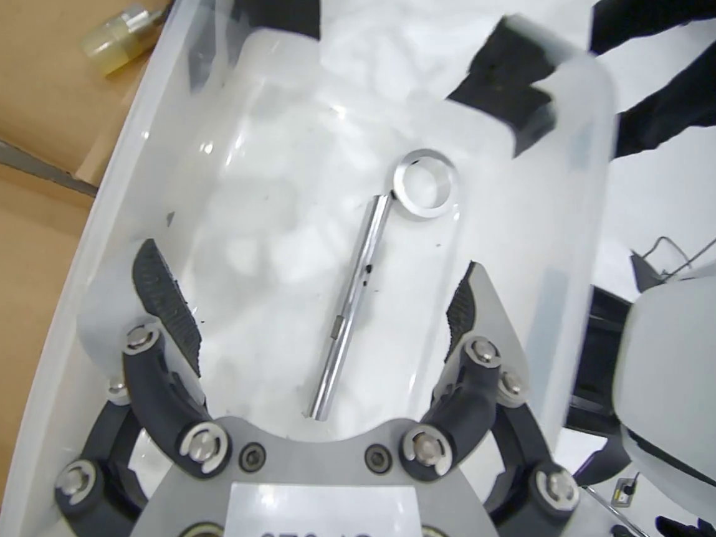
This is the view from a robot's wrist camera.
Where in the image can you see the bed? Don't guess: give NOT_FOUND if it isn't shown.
NOT_FOUND
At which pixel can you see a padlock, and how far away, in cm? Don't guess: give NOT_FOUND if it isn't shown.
NOT_FOUND
Locate a slim metal rod and estimate the distance from the camera (cm). Don't guess: give NOT_FOUND if it isn't shown.
(350, 301), 20 centimetres
Where in the image can you see a yellowish cylinder? Don't guess: give NOT_FOUND if it isn't shown.
(113, 40)
